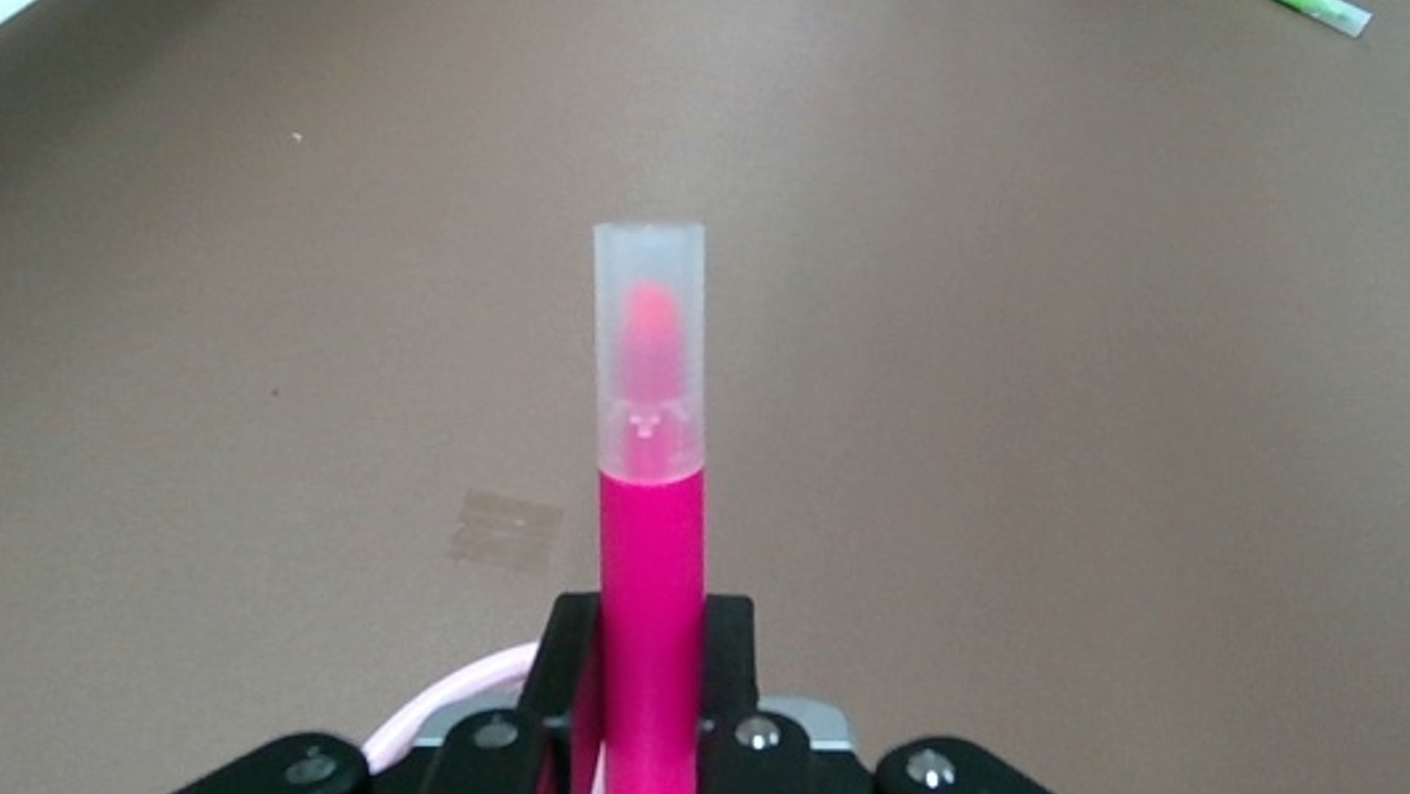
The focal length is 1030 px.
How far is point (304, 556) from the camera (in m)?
0.283
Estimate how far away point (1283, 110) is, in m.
0.528
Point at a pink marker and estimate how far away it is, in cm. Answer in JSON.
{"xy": [649, 272], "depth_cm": 15.1}
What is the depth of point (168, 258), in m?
0.352
